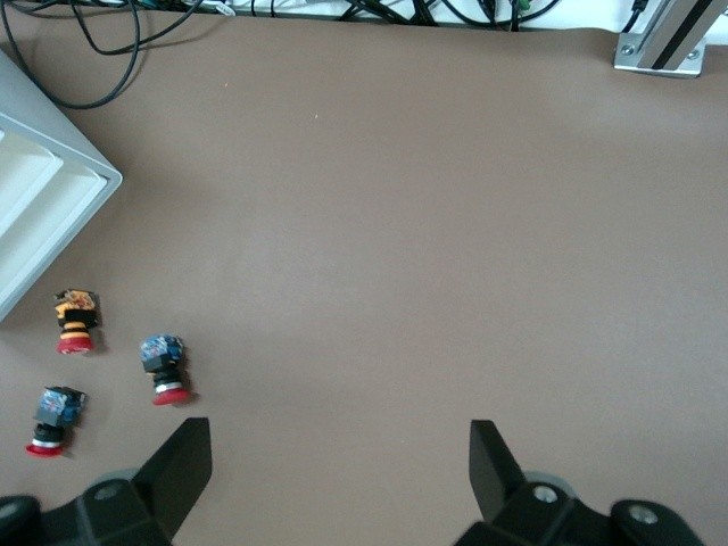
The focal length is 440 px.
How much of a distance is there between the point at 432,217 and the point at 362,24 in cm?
26.3

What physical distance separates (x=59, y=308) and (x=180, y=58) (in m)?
0.361

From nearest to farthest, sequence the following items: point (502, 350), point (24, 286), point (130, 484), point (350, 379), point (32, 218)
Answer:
1. point (130, 484)
2. point (502, 350)
3. point (350, 379)
4. point (32, 218)
5. point (24, 286)

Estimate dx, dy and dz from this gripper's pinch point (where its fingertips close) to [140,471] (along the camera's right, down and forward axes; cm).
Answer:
(-5.0, -1.1, -4.8)

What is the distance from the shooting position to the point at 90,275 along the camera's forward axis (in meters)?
0.575

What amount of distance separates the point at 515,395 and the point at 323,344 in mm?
209

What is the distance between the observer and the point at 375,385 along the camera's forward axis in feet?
1.553

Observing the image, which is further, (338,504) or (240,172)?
(240,172)

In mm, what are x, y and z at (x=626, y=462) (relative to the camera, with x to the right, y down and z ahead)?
(244, 174, 412)

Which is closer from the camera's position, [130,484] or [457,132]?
[130,484]

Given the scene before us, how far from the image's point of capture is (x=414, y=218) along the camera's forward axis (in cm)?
49.0

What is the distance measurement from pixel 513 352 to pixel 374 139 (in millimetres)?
283

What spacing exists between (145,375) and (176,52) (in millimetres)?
431

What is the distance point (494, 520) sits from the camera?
0.093 meters

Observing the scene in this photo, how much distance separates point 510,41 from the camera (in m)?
0.493

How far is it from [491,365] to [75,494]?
52.0cm

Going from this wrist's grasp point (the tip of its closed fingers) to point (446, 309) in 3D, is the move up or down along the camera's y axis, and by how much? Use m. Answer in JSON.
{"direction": "up", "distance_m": 0.028}

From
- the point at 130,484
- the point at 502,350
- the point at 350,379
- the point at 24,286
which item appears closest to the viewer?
the point at 130,484

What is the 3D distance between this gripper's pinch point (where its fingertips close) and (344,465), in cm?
33.4

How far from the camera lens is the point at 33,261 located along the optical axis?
22.59 inches

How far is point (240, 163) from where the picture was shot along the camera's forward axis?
54.9 centimetres

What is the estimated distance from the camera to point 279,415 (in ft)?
1.612

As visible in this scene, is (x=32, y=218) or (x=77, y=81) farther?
(x=77, y=81)

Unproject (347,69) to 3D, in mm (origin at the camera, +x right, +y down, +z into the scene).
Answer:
(-24, -253, 534)

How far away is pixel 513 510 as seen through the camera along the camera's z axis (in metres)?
0.099

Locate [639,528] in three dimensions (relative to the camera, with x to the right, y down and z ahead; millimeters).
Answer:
(56, 52, 90)

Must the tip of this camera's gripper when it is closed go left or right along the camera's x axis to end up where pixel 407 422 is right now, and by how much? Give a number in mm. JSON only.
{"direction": "right", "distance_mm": 52}
